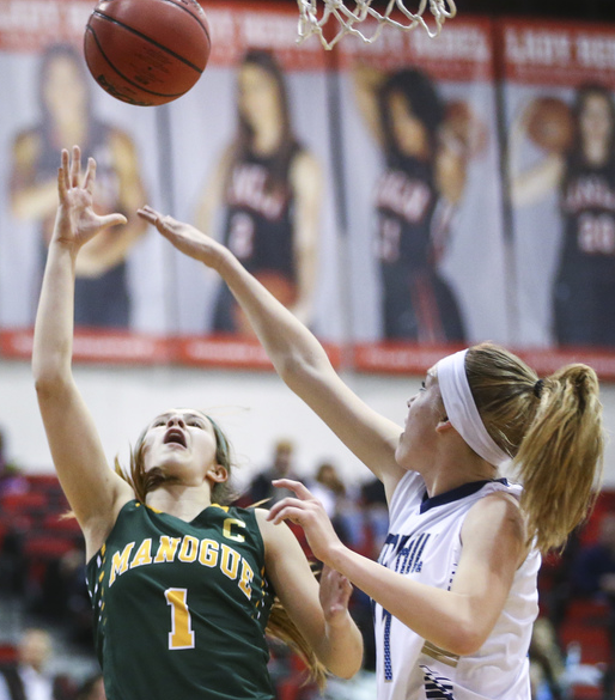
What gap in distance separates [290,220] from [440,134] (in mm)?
2178

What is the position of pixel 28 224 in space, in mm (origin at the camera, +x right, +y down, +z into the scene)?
(-2728, -1227, 22409)

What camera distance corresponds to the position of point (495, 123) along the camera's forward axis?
25.5m

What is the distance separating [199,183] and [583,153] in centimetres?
480

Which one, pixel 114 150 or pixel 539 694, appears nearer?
pixel 539 694

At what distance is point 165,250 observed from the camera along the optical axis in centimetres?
2323

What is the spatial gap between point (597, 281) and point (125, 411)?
5487 millimetres

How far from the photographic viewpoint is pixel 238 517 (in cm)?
642

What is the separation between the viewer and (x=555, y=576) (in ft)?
72.7

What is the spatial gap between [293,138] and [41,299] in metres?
18.0

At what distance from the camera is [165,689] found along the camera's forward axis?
18.8 feet

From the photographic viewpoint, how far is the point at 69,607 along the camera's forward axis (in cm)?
1847

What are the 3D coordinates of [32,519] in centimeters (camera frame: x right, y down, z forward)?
(-242, 150, 2026)

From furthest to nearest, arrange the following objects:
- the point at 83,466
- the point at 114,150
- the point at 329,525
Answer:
the point at 114,150, the point at 83,466, the point at 329,525

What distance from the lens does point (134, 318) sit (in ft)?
75.9

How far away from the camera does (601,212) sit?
2579cm

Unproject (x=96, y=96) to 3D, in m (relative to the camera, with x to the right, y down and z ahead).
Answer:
(-2.15, -2.58, 23.32)

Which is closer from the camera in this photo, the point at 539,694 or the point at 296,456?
the point at 539,694

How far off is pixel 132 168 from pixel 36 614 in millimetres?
5833

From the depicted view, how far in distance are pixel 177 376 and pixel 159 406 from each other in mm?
383

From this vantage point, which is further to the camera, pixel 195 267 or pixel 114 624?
pixel 195 267

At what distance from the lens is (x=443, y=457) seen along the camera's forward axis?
586cm

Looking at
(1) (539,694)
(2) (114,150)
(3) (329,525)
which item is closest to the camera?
(3) (329,525)
